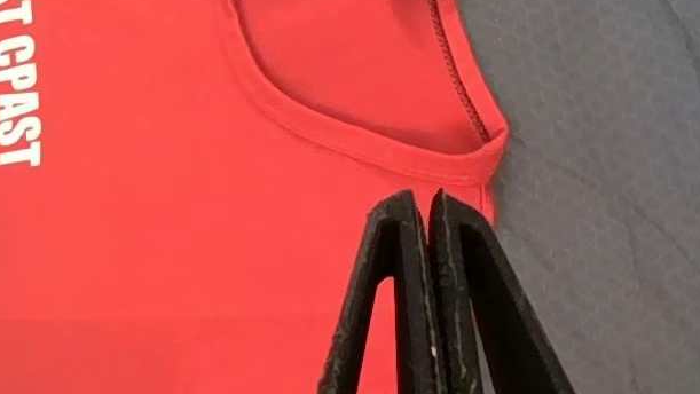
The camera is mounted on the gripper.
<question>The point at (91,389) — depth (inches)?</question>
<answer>14.0 inches</answer>
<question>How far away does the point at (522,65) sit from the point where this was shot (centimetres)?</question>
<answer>32.8 centimetres</answer>
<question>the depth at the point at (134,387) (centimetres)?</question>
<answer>34.9 centimetres</answer>
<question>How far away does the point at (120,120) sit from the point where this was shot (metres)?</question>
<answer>0.366 metres</answer>
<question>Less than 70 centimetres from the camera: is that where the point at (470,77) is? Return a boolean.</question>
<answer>true</answer>
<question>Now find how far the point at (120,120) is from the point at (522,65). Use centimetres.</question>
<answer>19.5 centimetres</answer>
